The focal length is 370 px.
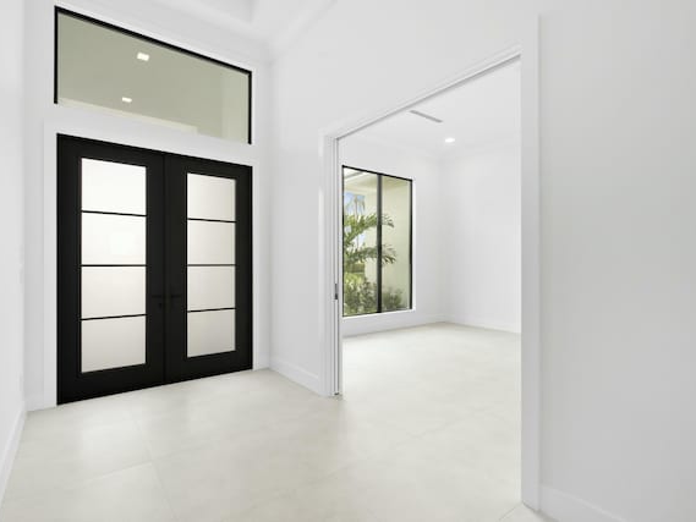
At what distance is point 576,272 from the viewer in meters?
1.73

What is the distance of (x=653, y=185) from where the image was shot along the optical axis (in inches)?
59.7

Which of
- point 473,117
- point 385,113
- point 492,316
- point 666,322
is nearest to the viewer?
point 666,322

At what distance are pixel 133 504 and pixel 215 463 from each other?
1.52 feet

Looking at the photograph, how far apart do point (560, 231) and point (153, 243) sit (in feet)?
10.9

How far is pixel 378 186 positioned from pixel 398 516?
544cm

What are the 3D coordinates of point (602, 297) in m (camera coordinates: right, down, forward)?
(1.11, 0.16, 1.66)

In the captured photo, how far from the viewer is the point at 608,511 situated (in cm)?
163

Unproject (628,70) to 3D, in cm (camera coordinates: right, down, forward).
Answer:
(116, -79, 157)

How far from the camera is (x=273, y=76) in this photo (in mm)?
4098

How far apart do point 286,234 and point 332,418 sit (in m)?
1.89

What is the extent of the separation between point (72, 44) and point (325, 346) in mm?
3435

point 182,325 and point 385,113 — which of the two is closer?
point 385,113

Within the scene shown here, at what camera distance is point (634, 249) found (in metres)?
1.57

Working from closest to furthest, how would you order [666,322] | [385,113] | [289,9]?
[666,322]
[385,113]
[289,9]

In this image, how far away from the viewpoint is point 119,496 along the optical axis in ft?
6.10

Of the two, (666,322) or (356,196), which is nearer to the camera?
(666,322)

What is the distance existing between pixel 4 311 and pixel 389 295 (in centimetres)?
551

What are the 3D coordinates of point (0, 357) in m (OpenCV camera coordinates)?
(-1.91, 0.53, 1.98)

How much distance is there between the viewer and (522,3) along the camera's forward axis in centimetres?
190

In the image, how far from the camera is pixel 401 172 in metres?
6.72

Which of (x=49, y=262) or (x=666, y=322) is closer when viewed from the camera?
(x=666, y=322)

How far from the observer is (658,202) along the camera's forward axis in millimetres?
1508
